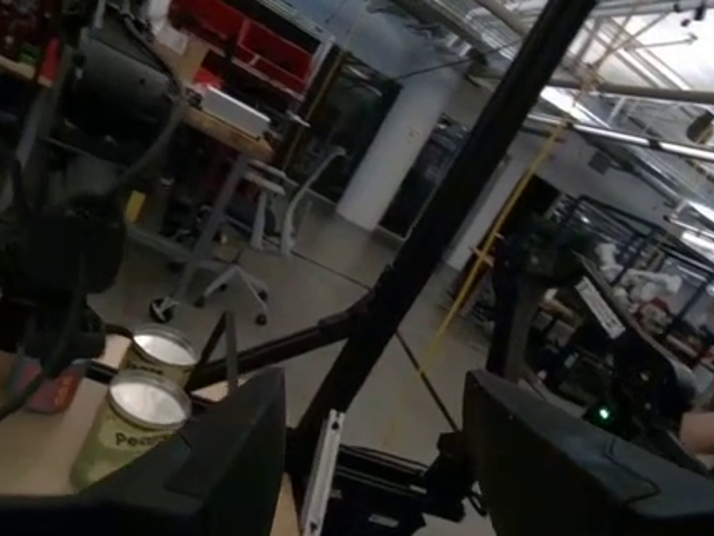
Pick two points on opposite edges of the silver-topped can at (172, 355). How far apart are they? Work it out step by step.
Real span: about 6.3 cm
Edges: (130, 344), (196, 362)
Apparent span = sqrt((196 - 130)^2 + (362 - 344)^2) = 68 px
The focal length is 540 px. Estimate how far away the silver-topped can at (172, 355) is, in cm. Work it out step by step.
Distance = focal length * real span / apparent span = 540 * 6.3 / 68 = 50.0 cm
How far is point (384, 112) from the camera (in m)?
5.29
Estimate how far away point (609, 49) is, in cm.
442.6
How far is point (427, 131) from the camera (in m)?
5.41
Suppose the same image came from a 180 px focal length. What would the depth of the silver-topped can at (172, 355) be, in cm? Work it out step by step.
Distance = focal length * real span / apparent span = 180 * 6.3 / 68 = 16.7 cm
